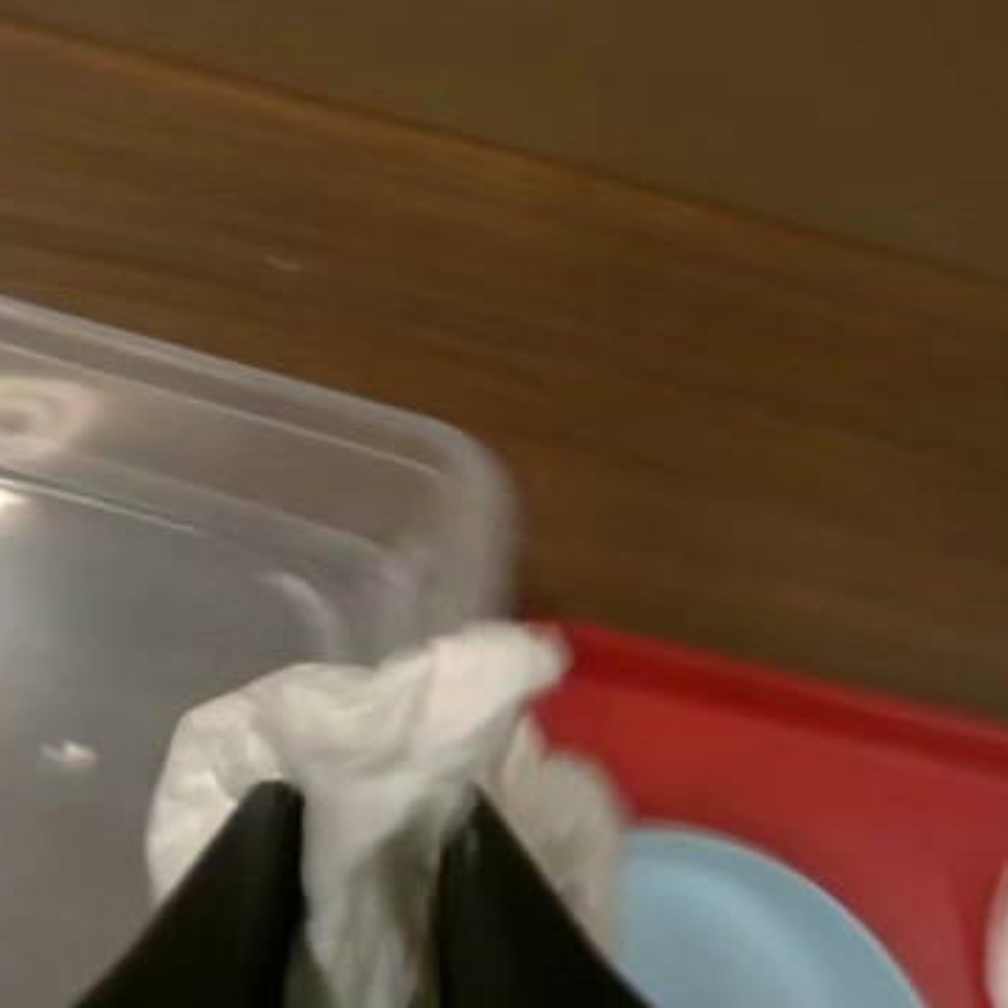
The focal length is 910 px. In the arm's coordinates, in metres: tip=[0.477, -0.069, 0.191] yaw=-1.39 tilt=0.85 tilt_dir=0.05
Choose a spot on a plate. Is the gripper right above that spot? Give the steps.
Plate: pixel (743, 936)
Where the gripper would land: (366, 827)
Offset right in the picture ≈ 0.147 m
Offset up in the picture ≈ -0.022 m
Picture right, in the arm's axes = (cos(yaw), sin(yaw)) = (cos(-1.39), sin(-1.39)) = (0.180, -0.984)
Picture up, in the arm's axes = (-sin(yaw), cos(yaw)) = (0.984, 0.180)
Move = offset right · picture right + offset up · picture up = 0.147 · (0.180, -0.984) + (-0.022) · (0.984, 0.180) = (0.005, -0.149) m
New position = tip + move = (0.477, -0.069) + (0.005, -0.149) = (0.482, -0.218) m
Length of the move = √(0.005² + (-0.149)²) = 0.149 m
Lined up (within 0.02 m)? 0.149 ≥ 0.02, so no
